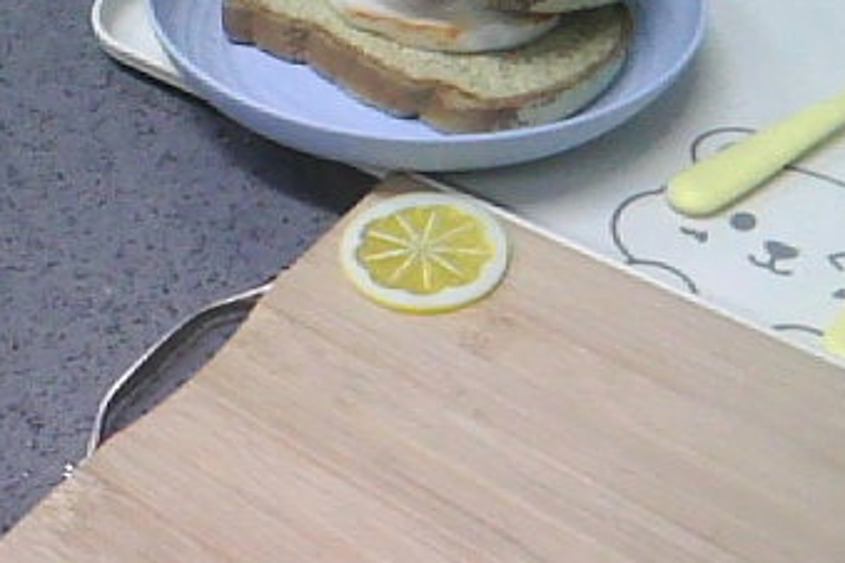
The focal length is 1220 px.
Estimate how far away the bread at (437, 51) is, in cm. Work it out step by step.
Actual span ≈ 15.6 cm
Edge pixels: (223, 16), (610, 80)
Span in the image = √((610 - 223)² + (80 - 16)²) = 392 px
Distance = focal length · actual span / span in the image = 1220 · 15.6 / 392 = 48.6 cm
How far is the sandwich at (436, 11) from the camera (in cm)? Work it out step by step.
Actual span ≈ 16.1 cm
Edge pixels: (223, 11), (629, 11)
Span in the image = 629 - 223 = 406 px
Distance = focal length · actual span / span in the image = 1220 · 16.1 / 406 = 48.4 cm
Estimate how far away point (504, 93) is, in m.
0.45
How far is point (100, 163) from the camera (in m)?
0.50
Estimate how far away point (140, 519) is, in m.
0.37
